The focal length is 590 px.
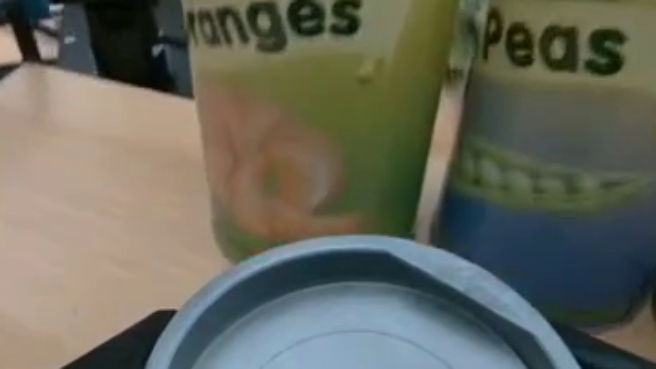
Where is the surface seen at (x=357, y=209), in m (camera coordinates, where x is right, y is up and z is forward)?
(0.007, -0.007, 0.155)

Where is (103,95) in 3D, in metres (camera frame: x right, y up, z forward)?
(-0.093, 0.037, 0.243)

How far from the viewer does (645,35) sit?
0.108 meters

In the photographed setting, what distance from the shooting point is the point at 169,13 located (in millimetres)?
459

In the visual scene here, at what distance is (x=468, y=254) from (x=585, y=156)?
0.048 meters

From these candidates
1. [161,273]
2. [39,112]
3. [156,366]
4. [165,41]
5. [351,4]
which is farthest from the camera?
[165,41]

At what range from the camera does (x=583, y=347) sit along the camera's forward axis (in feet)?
0.290

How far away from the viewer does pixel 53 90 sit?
0.244m

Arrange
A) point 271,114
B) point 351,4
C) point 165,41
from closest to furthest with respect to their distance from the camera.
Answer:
point 351,4 → point 271,114 → point 165,41

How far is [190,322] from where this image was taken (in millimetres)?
80

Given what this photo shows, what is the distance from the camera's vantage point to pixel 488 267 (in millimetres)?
160

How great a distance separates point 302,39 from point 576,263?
0.279 feet

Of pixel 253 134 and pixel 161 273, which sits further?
pixel 161 273

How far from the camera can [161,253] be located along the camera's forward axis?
181 millimetres

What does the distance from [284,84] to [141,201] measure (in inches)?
3.61

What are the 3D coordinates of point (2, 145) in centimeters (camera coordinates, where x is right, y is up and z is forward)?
(-12.3, 1.5, 21.7)

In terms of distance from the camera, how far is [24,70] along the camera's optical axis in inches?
10.02

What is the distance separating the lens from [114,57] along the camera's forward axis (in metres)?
0.450

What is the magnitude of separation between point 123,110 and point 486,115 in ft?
0.503

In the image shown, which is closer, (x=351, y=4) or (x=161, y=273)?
(x=351, y=4)

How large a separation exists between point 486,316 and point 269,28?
7.0 cm

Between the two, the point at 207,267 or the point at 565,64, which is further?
the point at 207,267

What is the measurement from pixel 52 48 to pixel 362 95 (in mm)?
499
